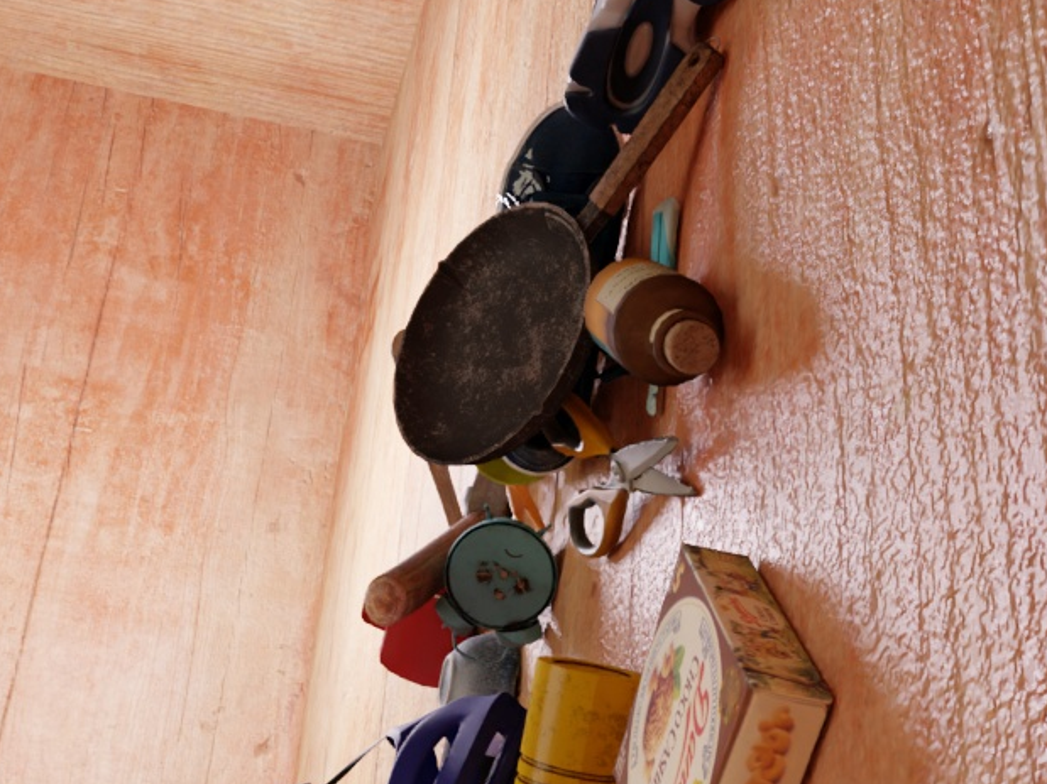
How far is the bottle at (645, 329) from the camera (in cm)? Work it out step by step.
Edge pixels: (585, 324), (723, 324)
Actual size ≈ 8.4 cm
Size in pixels = 723 - 585 = 138 px
Focal length ≈ 1550 px
Distance = focal length * actual size / size in pixels = 1550 * 8.4 / 138 = 94.3 cm
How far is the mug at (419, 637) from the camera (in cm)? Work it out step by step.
Edge pixels: (438, 599), (390, 672)
Actual size ≈ 8.5 cm
Size in pixels = sqrt((438 - 390)^2 + (672 - 599)^2) = 87 px
Distance = focal length * actual size / size in pixels = 1550 * 8.5 / 87 = 151.4 cm
